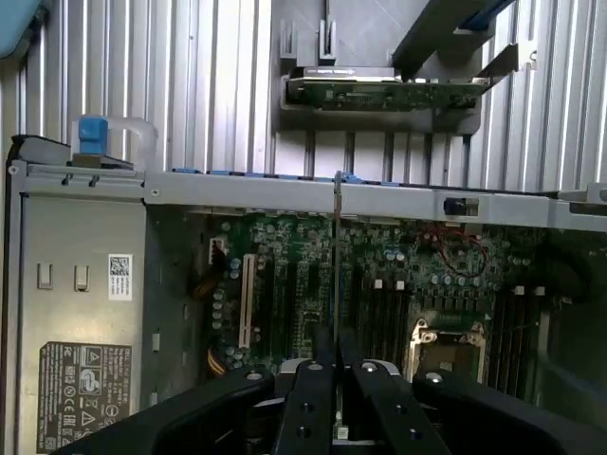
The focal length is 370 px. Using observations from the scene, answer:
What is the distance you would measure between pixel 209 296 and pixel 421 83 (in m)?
0.260

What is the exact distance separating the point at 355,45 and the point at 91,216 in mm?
286

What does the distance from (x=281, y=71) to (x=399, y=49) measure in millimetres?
112

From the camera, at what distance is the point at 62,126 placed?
0.357 meters

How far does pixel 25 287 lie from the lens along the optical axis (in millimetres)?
203

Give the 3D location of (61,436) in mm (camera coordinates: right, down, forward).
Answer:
(-139, 118, 212)

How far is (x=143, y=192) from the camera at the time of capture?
0.653ft

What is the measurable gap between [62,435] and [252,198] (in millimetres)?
176

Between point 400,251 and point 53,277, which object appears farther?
point 400,251

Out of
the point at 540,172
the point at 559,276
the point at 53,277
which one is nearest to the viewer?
the point at 53,277

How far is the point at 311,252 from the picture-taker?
0.356 metres

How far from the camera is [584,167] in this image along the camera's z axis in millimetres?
382

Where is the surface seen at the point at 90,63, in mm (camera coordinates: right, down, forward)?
(-205, -162, 356)

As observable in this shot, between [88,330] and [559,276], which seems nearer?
[88,330]

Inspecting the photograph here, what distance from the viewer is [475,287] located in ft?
1.190

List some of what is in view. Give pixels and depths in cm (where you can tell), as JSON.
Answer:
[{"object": "ram", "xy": [337, 256]}, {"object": "CPU socket", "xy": [446, 343], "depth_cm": 36.3}]

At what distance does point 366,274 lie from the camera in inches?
14.09

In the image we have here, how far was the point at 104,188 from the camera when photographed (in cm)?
19.9
